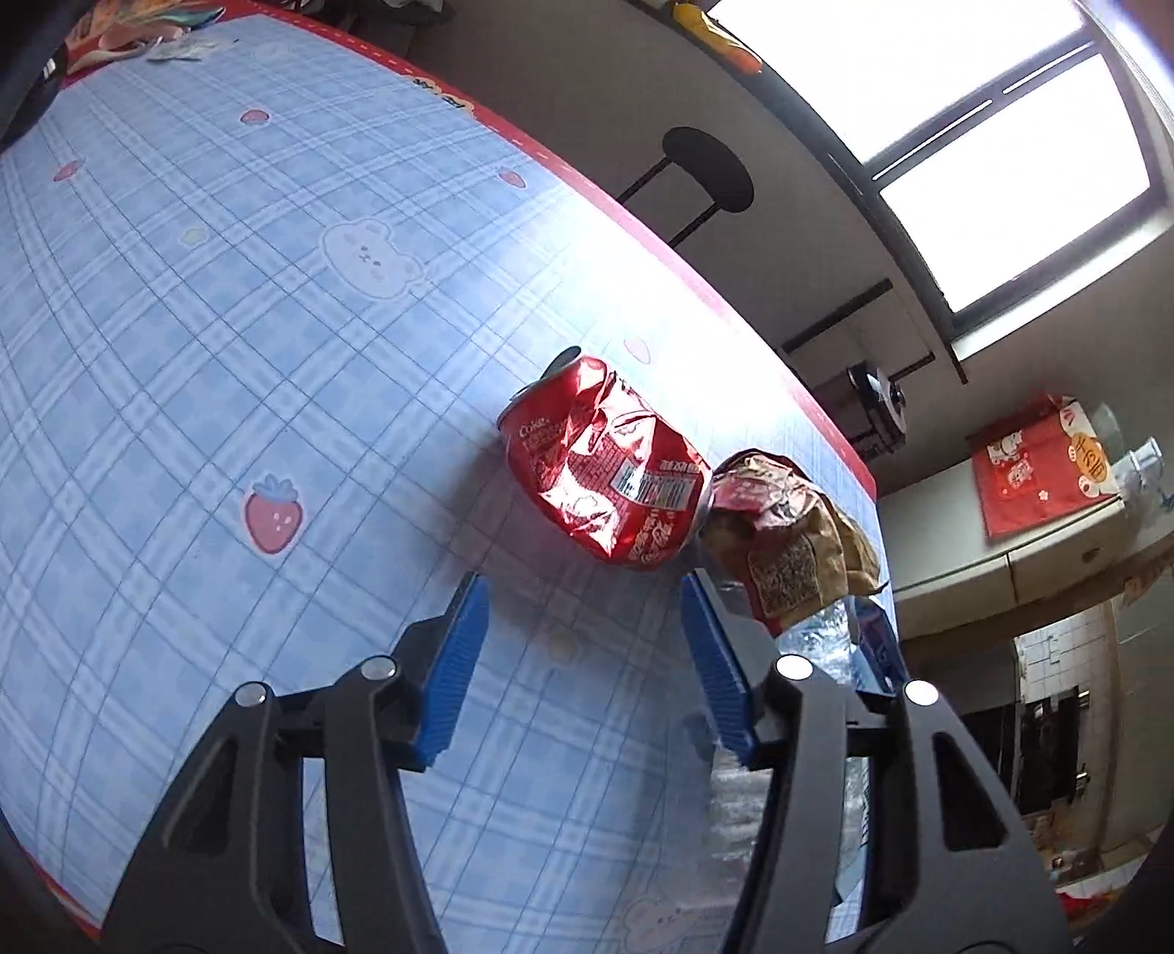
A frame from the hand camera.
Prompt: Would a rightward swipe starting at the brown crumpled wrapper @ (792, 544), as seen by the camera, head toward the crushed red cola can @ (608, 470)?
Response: no

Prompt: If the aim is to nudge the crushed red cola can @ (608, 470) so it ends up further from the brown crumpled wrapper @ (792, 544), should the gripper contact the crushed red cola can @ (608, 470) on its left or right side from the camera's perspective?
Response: right

